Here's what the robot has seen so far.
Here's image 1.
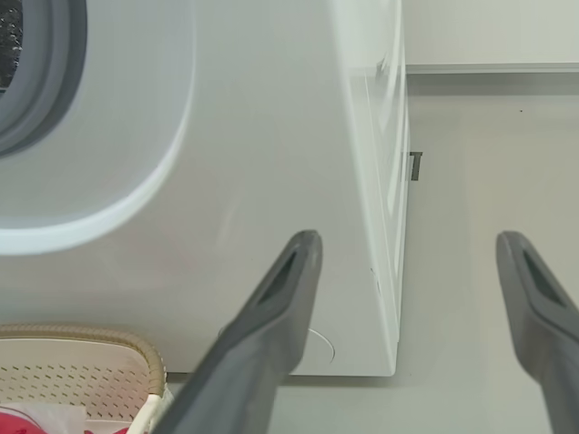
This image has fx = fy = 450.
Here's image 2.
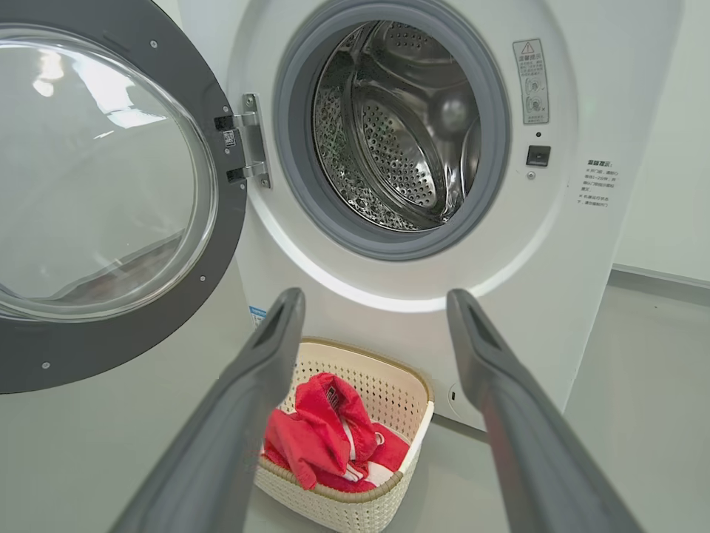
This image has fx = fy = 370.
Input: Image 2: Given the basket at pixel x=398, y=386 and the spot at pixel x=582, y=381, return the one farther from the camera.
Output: spot at pixel x=582, y=381
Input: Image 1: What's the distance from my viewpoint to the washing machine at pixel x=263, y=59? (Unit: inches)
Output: 8.7
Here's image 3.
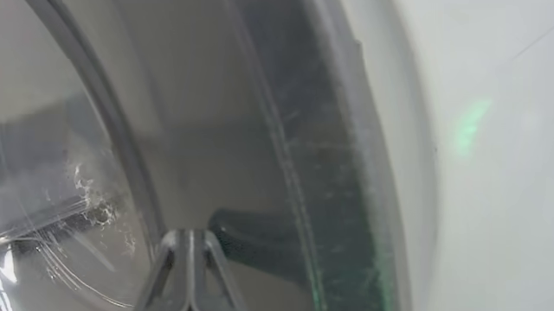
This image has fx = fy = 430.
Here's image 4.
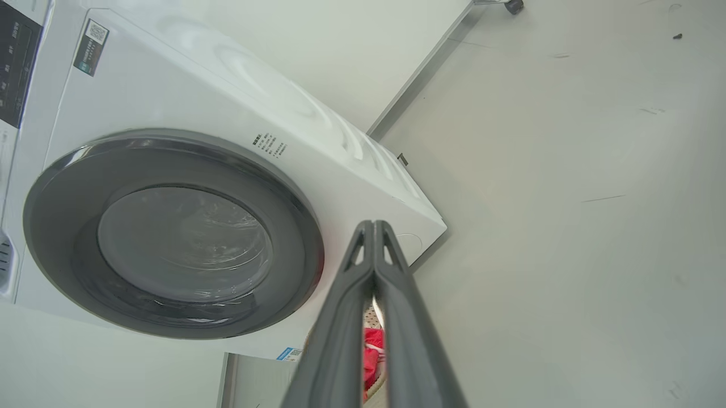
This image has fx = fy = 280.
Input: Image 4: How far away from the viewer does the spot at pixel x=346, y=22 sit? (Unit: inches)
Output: 29.9
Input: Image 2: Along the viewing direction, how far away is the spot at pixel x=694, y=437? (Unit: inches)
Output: 22.0
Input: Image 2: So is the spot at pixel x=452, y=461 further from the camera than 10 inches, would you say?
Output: yes
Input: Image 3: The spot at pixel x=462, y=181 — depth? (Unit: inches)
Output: 5.8
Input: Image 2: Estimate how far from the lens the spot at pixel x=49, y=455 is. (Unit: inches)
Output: 23.1
